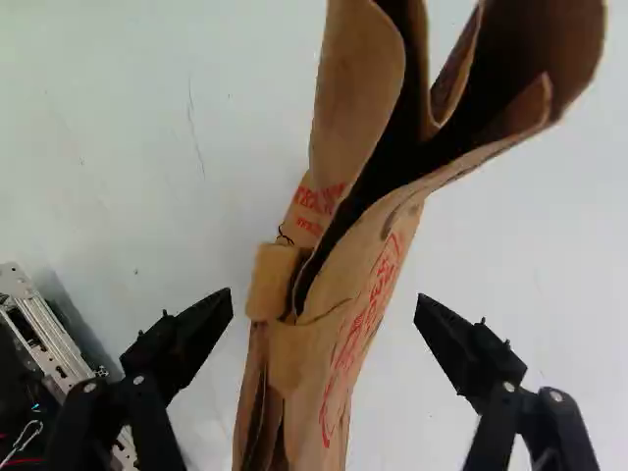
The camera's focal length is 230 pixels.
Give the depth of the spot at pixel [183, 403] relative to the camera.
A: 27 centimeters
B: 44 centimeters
B

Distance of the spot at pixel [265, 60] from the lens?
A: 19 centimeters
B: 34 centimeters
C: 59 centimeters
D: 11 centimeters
B

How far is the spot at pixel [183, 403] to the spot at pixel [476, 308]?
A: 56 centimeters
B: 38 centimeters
A

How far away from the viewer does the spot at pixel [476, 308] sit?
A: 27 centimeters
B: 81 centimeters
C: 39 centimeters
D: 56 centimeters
C

